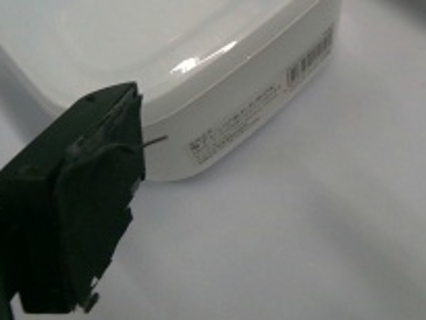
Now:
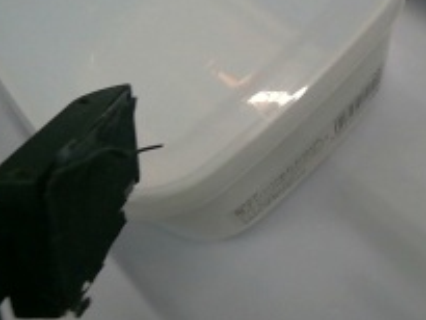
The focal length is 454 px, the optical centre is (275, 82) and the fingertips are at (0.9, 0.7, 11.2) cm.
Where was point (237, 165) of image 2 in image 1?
[193, 87]
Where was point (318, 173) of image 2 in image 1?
[273, 125]
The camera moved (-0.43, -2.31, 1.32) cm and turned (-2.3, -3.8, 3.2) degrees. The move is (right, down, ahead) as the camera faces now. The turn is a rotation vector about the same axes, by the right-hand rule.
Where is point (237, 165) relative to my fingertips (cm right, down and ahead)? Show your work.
Same point in image 1: (193, 87)
Lens distortion: small
Corrected for the turn = (193, 87) rotated by (2.3, 3.8, -3.2) degrees = (224, 73)
Shift in y = 73 − 165 = -92 px
Pixels from centre = 73 − 82 = -9 px
Depth = (focal length × move down − pixels from centre × move ahead) ÷ shift = (454 × (-2.31) − (-9) × 1.32) ÷ (-92) = (-1048.74 − (-11.88)) ÷ (-92) = -1036.86 ÷ (-92) = 11.3 cm
Right of the camera = (x − centre x) × depth ÷ focal length = (237 − 275) × 11.3 ÷ 454 = -0.9 cm
Down from the camera = (y − centre y) × depth ÷ focal length = (165 − 82) × 11.3 ÷ 454 = 2.1 cm
Offset = (right, down, depth) − fingertips = (-0.9, 2.1, 11.3) − (0.9, 0.7, 11.2) = (-1.8, 1.4, 0.1) cm
If I closed now, would that point be between the fingertips? maybe
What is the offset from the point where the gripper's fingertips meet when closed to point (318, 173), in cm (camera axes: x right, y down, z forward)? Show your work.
Same point in image 1: (273, 125)
Lens distortion: small
Corrected for the turn = (273, 125) rotated by (2.3, 3.8, -3.2) degrees = (305, 106)
Shift in y = 106 − 173 = -67 px
Pixels from centre = 106 − 82 = 24 px
Depth = (focal length × move down − pixels from centre × move ahead) ÷ shift = (454 × (-2.31) − 24 × 1.32) ÷ (-67) = (-1048.74 − 31.68) ÷ (-67) = -1080.42 ÷ (-67) = 16.1 cm
Right of the camera = (x − centre x) × depth ÷ focal length = (318 − 275) × 16.1 ÷ 454 = 1.5 cm
Down from the camera = (y − centre y) × depth ÷ focal length = (173 − 82) × 16.1 ÷ 454 = 3.2 cm
Offset = (right, down, depth) − fingertips = (1.5, 3.2, 16.1) − (0.9, 0.7, 11.2) = (0.6, 2.5, 4.9) cm
If I closed now, would that point be between the fingertips? no
